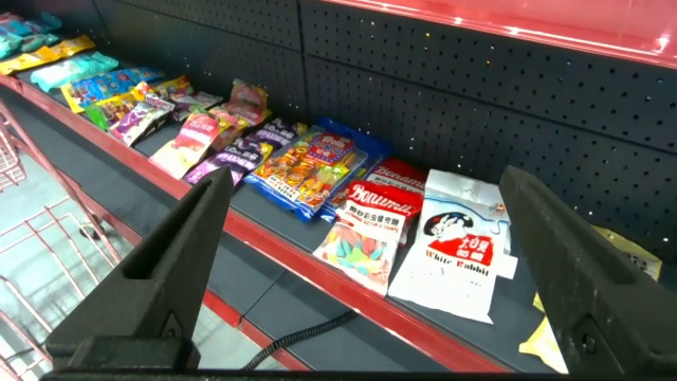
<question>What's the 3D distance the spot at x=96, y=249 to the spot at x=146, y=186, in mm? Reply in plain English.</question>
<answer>From the spot at x=96, y=249 to the spot at x=146, y=186 it is 263 millimetres.</answer>
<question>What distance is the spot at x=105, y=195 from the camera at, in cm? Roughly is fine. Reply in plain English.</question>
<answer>From the lens, the spot at x=105, y=195 is about 122 centimetres away.</answer>
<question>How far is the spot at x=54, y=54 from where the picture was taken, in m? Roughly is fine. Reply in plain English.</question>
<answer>The camera sees the spot at x=54, y=54 at a depth of 1.09 metres.</answer>
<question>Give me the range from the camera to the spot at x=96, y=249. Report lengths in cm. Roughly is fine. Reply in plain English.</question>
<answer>Looking through the camera, the spot at x=96, y=249 is about 119 centimetres away.</answer>
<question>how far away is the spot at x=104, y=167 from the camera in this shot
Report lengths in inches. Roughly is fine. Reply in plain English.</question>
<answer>Measured from the camera, the spot at x=104, y=167 is 52 inches away.</answer>
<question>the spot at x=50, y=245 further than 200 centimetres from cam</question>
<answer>Nope.</answer>
